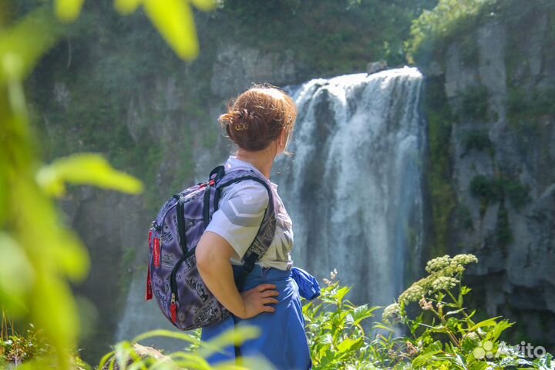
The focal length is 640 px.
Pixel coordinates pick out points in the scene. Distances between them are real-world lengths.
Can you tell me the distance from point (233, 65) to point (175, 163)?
2.80 meters

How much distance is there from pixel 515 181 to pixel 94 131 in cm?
1132

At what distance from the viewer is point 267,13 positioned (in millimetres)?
16719

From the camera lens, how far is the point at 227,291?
1939mm

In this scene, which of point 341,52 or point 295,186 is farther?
point 341,52

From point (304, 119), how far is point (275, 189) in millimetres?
10692

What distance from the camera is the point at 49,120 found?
17234mm

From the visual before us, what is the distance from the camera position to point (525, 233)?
9625 millimetres

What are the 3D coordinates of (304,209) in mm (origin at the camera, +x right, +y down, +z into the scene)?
(529, 483, 12688)

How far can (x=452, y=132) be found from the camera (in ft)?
35.5

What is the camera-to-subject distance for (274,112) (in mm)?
2109

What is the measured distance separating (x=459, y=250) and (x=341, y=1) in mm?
10261

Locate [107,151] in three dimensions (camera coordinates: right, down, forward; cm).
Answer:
(-446, -88, 1673)

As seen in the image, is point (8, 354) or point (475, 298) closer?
point (8, 354)

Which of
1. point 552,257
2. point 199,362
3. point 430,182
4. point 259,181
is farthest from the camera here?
point 430,182

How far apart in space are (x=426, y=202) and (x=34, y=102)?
1091cm

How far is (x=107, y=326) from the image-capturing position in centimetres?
1580

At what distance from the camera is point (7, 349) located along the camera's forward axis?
3.59 meters

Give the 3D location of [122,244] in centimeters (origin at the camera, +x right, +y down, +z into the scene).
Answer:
(-394, 152, 1625)

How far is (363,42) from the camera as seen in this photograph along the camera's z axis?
58.1 ft

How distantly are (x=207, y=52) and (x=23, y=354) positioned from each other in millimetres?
13081

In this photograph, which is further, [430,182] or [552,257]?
[430,182]

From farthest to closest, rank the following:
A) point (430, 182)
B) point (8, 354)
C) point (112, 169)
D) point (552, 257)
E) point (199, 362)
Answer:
point (430, 182) → point (552, 257) → point (8, 354) → point (199, 362) → point (112, 169)
